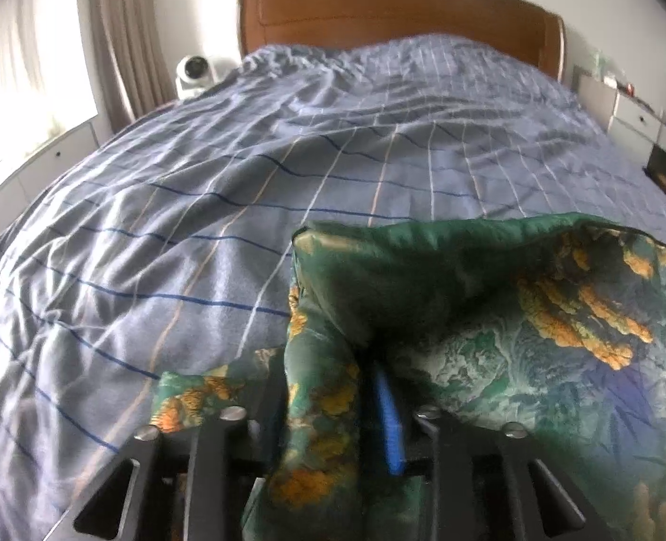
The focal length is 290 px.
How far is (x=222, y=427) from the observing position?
67 mm

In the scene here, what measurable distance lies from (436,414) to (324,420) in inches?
1.30

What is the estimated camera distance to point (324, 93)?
54.7 cm

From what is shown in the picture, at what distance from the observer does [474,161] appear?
29.3 cm

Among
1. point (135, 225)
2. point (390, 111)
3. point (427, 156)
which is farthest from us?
point (390, 111)

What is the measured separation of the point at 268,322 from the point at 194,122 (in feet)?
1.603

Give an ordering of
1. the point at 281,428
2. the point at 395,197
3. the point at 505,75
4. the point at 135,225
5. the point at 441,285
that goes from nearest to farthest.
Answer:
the point at 281,428 < the point at 441,285 < the point at 135,225 < the point at 395,197 < the point at 505,75

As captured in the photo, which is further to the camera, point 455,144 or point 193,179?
point 455,144

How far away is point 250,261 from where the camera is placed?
0.172 metres

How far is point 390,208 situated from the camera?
22.3 cm

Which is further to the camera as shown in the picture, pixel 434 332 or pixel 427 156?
pixel 427 156

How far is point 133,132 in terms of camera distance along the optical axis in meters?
0.437

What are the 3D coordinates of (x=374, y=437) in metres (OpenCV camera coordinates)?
(0.014, 0.054, 0.084)

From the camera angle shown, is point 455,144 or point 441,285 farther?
point 455,144

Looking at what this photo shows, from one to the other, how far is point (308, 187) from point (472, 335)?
6.73 inches

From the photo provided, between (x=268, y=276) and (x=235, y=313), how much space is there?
0.030 metres

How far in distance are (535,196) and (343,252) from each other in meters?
0.277

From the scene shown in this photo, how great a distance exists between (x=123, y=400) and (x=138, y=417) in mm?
15

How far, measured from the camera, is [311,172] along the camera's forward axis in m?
0.245

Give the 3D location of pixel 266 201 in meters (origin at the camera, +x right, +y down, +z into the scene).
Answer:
(-0.051, -0.053, 0.216)

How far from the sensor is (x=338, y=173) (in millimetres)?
249

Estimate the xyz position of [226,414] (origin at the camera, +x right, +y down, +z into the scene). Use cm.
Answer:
(-3.1, 4.1, 7.3)

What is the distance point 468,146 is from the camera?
0.317 metres
